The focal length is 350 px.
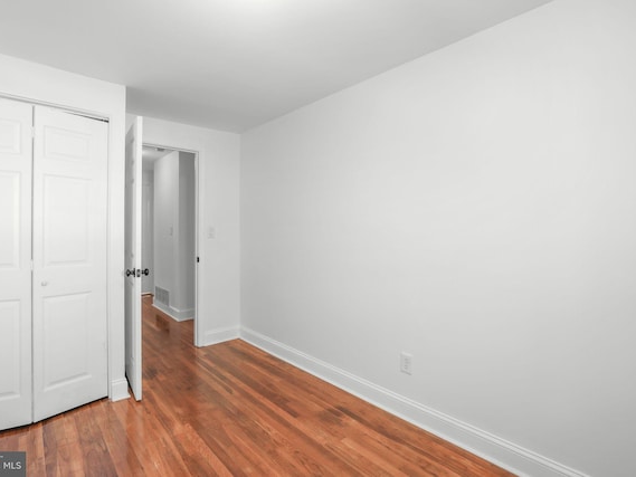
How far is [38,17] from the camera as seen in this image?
1874 mm

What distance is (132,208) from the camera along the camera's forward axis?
2729 millimetres

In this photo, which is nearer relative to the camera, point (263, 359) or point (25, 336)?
point (25, 336)

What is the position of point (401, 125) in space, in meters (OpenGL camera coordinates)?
(0.61, 0.83, -2.58)

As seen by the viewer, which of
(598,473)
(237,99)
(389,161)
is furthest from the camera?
(237,99)

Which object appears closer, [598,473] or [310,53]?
[598,473]

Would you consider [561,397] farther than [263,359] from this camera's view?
No

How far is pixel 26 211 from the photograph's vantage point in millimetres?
2344

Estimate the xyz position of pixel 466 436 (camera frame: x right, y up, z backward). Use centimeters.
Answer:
(92, -123, -219)

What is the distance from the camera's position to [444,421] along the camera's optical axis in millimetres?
2308

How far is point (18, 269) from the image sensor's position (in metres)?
2.32

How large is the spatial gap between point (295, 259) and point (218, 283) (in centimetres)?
120

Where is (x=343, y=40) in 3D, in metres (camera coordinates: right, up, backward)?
(0.16, 1.25, -2.20)

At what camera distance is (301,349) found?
3473mm

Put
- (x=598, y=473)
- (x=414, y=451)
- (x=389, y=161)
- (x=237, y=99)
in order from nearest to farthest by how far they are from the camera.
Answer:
(x=598, y=473) < (x=414, y=451) < (x=389, y=161) < (x=237, y=99)

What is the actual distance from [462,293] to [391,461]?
1.09 metres

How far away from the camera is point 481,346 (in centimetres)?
217

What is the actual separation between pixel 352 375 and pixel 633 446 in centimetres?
175

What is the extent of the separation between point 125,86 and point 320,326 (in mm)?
2667

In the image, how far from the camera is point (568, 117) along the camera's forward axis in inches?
71.9

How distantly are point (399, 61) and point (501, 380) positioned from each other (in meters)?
2.20

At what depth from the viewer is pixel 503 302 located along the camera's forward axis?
207 centimetres

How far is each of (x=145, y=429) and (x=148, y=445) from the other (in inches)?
7.5
